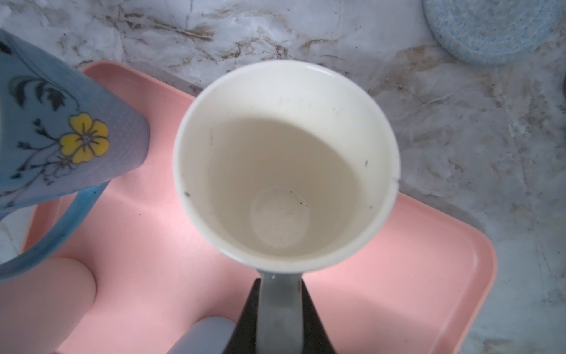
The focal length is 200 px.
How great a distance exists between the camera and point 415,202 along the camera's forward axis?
0.16 metres

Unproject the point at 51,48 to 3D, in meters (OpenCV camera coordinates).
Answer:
(-0.202, -0.105, 0.176)

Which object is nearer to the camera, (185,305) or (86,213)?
(86,213)

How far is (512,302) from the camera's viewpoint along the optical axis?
18.1 centimetres

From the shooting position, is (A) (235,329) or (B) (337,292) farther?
(B) (337,292)

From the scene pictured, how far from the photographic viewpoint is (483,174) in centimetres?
17.3

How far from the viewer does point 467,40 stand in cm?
16.0

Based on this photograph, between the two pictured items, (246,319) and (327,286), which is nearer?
(246,319)

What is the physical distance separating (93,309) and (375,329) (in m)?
0.27

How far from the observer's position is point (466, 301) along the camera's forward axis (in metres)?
0.17

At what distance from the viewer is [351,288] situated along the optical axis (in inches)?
7.14

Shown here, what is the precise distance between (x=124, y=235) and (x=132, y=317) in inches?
2.97

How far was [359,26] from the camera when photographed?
6.59 inches

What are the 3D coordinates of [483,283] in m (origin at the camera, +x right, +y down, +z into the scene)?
(0.174, 0.086, 0.168)

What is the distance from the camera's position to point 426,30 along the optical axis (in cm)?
16.6

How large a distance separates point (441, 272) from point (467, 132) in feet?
0.38

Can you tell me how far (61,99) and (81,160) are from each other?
29 millimetres

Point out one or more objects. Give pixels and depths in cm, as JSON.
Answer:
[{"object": "light-blue woven round coaster", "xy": [490, 27], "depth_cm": 15.9}, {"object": "salmon-pink rectangular tray", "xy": [398, 276], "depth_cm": 17.9}]
